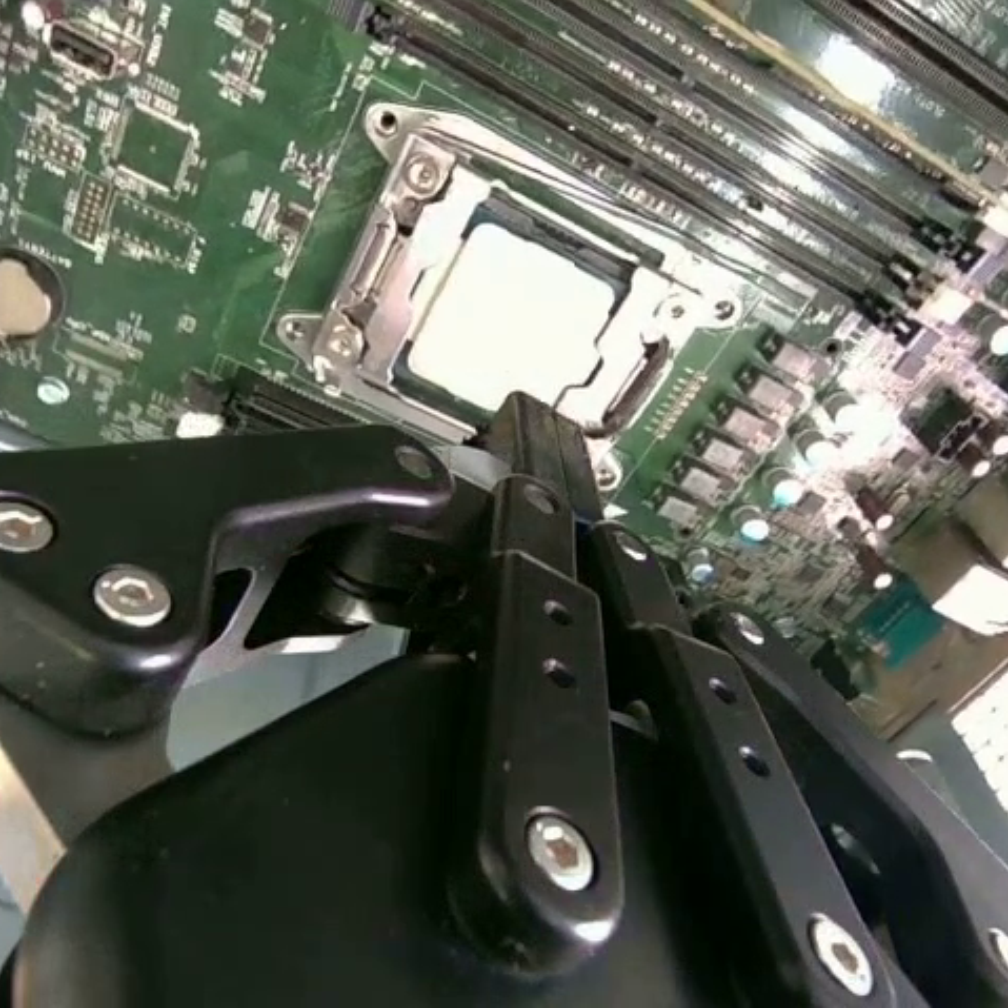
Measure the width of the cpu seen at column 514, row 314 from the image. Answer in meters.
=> Approx. 0.043 meters.
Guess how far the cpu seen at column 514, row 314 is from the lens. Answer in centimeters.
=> Approx. 20.3 centimeters.
